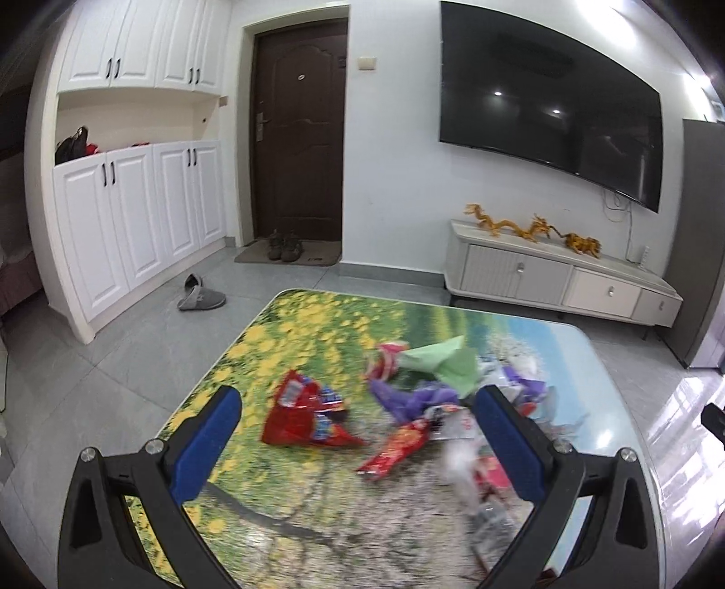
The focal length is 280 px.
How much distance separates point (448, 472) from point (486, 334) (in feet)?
0.868

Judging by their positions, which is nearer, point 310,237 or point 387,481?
point 387,481

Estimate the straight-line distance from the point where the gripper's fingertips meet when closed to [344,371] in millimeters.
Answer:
209

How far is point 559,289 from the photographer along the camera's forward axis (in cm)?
113.2

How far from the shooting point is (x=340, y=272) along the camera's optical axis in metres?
1.680

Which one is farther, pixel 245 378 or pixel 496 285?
pixel 496 285

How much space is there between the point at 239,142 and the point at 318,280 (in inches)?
54.10

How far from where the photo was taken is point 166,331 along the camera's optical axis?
1.098 m

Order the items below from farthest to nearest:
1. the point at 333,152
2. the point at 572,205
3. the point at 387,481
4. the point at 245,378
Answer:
the point at 333,152 > the point at 572,205 > the point at 245,378 > the point at 387,481

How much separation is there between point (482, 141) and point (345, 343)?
1260 millimetres

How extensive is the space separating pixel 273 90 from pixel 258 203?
3.363 feet

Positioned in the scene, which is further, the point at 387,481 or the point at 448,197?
the point at 448,197

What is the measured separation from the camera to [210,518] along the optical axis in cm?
15.7

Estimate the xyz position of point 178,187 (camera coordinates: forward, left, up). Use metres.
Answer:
(1.471, 1.221, 0.796)

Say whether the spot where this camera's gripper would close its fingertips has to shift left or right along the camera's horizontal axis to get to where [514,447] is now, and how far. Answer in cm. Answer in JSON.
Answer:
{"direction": "right", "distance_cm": 5.1}

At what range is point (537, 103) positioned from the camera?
0.893 meters

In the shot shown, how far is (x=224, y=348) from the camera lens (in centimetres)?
104.7

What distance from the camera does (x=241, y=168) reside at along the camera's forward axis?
1936 mm

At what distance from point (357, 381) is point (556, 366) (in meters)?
0.294

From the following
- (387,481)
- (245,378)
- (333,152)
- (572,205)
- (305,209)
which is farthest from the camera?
(305,209)

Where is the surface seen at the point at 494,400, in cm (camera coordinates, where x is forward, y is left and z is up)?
(9.1, -5.1, -3.6)

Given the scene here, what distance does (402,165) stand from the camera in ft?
4.276

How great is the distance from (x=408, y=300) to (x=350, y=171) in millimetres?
766

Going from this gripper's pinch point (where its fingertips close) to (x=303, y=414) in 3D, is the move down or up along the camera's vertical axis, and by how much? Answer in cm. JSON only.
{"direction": "down", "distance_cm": 5.9}

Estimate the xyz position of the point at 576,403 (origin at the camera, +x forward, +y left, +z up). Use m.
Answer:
(0.265, -0.287, -0.129)

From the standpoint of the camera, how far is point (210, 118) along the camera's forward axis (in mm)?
1649

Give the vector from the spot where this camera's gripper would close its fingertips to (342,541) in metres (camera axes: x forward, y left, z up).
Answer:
(0.027, 0.012, -0.148)
